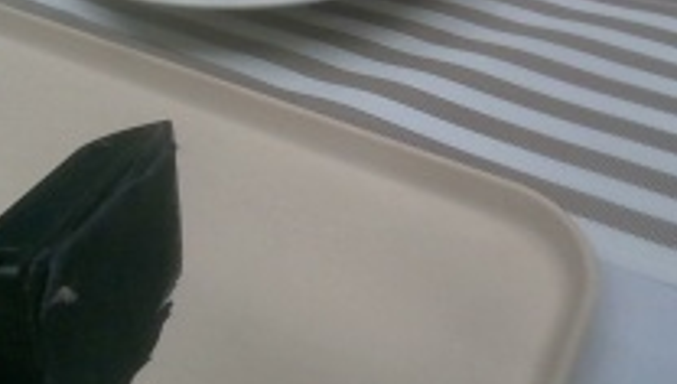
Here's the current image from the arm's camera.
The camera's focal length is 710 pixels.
<question>Distance of the point at [235, 372] relative to the point at [151, 255]? Give it in inches. Round it. Number only.</question>
<answer>5</answer>
<question>Please report the distance between the lens and the point at [649, 366]. Give it in inches. Round it. Number only.</question>
<answer>8</answer>
<question>Checking: how far is the point at [649, 366] from the point at [53, 268]? Give it in inches. Round it. Number only.</question>
<answer>7</answer>
<question>I need the actual distance from the point at [43, 340] to the point at [541, 366], not the on-screen one. Give it in inches. Round it. Number only.</question>
<answer>6</answer>
